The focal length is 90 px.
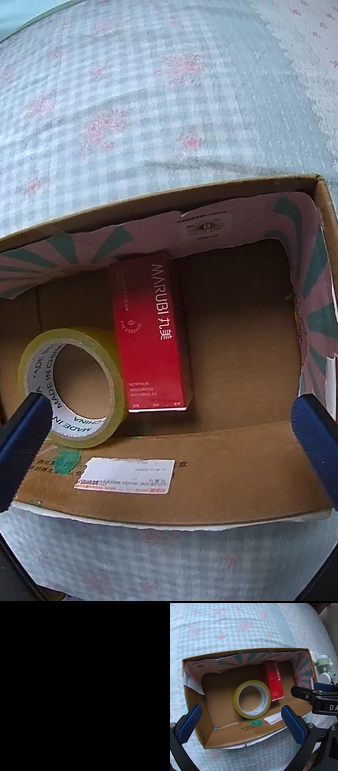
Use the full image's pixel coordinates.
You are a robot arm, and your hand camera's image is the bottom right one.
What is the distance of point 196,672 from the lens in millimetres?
176

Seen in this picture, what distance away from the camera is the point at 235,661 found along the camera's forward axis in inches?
7.87

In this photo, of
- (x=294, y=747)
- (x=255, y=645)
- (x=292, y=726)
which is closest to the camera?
(x=292, y=726)

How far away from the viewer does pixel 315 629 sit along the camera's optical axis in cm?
40.6

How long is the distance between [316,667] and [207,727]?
0.487 meters

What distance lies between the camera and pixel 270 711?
26.1 cm

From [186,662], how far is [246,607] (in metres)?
0.325

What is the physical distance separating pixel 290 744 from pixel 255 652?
35.8 cm

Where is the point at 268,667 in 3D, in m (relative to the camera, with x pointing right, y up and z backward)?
(0.040, 0.052, -0.246)

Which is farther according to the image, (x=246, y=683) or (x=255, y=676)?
(x=255, y=676)

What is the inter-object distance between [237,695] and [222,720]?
0.090m

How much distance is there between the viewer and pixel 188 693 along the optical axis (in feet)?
0.442

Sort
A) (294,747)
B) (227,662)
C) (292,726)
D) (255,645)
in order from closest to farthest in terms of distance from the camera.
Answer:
1. (292,726)
2. (227,662)
3. (255,645)
4. (294,747)

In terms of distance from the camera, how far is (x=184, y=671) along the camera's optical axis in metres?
0.128

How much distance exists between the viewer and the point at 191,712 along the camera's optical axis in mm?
86

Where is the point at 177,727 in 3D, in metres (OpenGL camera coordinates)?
(-0.067, -0.040, -0.058)

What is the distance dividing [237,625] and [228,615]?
55 mm

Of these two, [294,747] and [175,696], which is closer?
[175,696]

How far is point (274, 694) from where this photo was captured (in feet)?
0.817

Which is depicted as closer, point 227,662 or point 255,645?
point 227,662

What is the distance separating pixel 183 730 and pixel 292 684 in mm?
327

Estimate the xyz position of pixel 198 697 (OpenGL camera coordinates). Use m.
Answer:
(-0.120, -0.024, -0.180)

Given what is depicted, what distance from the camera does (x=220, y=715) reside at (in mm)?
234
